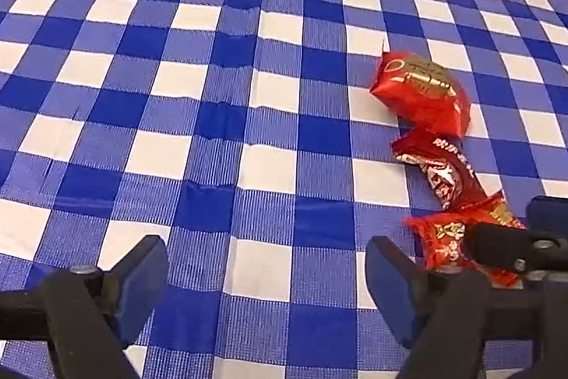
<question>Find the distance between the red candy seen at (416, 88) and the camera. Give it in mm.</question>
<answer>261 mm</answer>
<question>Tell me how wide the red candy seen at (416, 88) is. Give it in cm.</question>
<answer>3.4 cm</answer>
